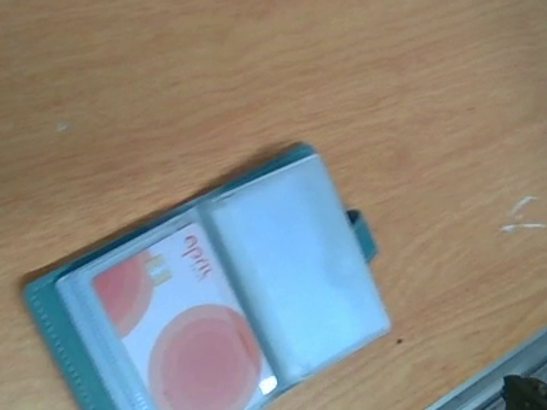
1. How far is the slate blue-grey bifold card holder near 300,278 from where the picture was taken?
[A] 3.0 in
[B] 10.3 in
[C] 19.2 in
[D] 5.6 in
[B]
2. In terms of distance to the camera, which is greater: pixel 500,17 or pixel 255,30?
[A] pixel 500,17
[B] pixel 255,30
[A]
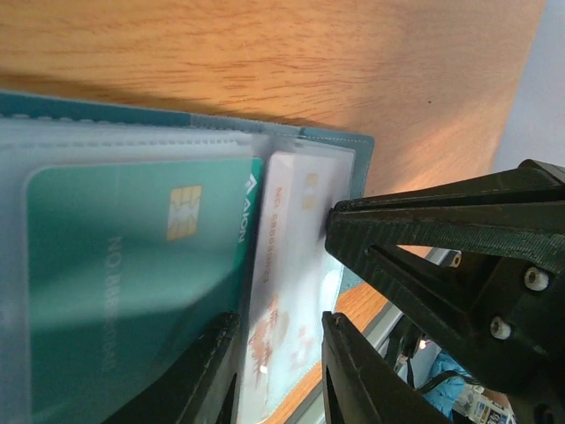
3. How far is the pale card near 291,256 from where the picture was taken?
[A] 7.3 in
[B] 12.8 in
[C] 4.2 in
[C]
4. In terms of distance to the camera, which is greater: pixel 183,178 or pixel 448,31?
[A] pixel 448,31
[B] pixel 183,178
[A]
